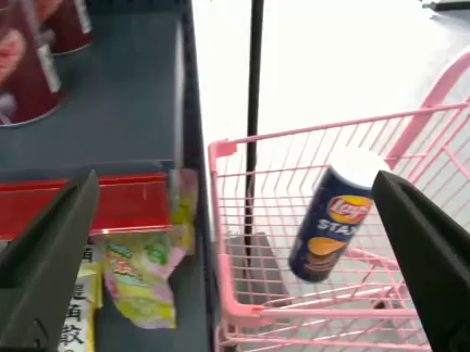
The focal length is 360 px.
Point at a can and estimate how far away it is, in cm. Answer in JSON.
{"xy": [339, 208], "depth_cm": 39.8}
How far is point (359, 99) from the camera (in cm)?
187.6
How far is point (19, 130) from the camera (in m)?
0.229
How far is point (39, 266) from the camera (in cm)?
8.3
